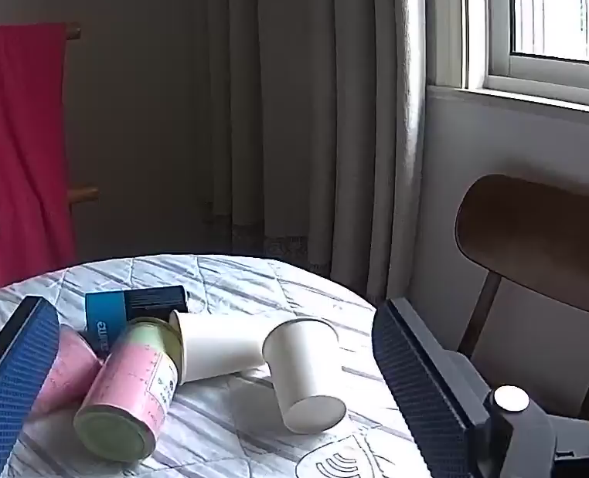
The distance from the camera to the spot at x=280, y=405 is 38 cm.
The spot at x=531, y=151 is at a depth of 83 cm.
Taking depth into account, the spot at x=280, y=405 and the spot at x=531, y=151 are 71 cm apart.
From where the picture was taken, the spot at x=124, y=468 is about 33 cm away.
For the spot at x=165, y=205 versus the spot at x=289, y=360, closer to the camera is the spot at x=289, y=360.
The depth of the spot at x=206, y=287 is 62 cm.
